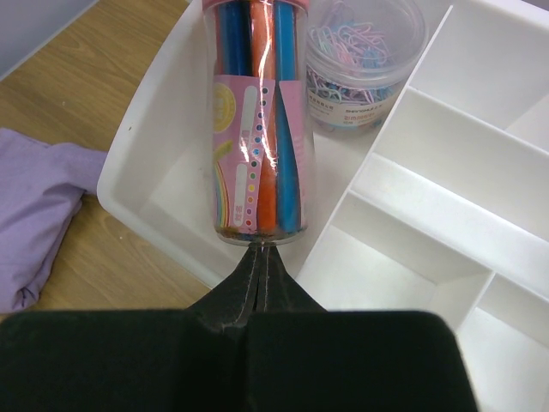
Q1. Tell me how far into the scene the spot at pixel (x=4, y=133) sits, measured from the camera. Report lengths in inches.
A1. 16.4 in

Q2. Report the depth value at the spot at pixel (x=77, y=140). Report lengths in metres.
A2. 0.422 m

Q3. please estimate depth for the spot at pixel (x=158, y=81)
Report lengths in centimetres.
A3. 15.1 cm

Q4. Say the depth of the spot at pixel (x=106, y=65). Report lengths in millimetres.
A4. 461 mm

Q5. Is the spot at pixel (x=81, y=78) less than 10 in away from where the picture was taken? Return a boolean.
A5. False

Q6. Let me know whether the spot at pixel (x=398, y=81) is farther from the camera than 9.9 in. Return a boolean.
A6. False

